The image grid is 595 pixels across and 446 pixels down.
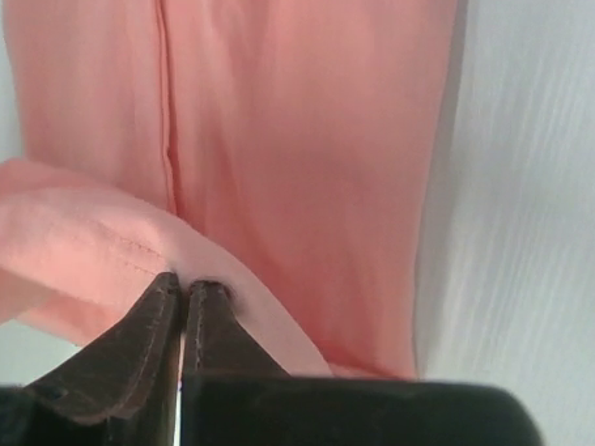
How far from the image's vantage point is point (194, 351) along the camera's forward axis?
9.0 centimetres

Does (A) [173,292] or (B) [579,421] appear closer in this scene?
(A) [173,292]

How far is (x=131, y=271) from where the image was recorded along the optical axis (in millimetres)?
149

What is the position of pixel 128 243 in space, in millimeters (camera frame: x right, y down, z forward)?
(-46, 6, 147)

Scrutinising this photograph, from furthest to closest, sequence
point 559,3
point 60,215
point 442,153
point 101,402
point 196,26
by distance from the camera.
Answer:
point 196,26 → point 442,153 → point 559,3 → point 60,215 → point 101,402

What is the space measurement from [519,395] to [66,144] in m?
0.238

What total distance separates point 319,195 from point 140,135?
0.304 ft

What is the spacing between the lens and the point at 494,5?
19.5 cm

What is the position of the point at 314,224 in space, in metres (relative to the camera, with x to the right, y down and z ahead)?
(0.006, 0.001, 0.236)

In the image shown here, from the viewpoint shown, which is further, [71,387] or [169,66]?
[169,66]

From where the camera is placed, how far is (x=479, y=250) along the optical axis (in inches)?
8.53

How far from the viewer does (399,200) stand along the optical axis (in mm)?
220

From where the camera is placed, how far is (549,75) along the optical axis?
194 mm

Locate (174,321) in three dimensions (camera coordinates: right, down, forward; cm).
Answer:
(-2.5, 2.0, 11.3)

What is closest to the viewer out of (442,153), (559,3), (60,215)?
(60,215)

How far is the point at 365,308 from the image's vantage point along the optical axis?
9.28 inches

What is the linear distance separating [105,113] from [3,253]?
12.0 cm

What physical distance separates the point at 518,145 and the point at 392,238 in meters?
0.054

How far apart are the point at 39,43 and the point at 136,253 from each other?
0.191 metres

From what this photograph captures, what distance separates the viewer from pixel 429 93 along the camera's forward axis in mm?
208

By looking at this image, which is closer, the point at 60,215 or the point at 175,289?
the point at 175,289

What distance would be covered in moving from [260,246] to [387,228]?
56mm

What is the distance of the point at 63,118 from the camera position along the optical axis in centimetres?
28.2
